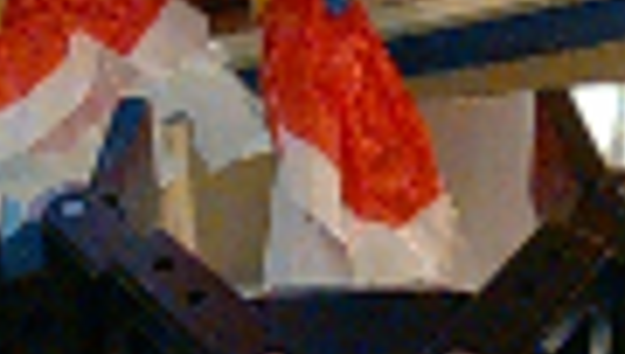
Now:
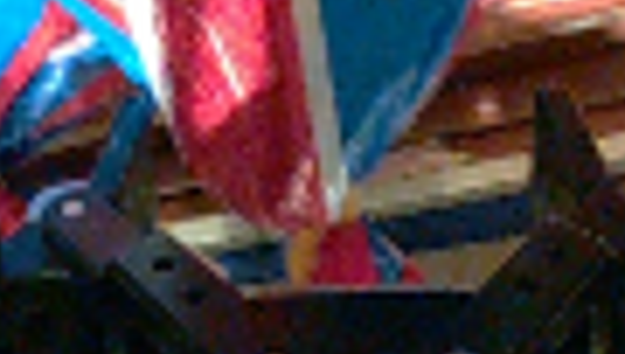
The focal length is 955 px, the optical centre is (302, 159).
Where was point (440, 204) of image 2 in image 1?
[419, 30]
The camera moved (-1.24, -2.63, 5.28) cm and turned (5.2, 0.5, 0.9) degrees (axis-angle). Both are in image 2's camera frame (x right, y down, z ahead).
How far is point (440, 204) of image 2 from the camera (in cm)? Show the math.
Match in image 1: (419, 30)
Lens distortion: too large to triangulate
Depth ≈ 55.7 cm
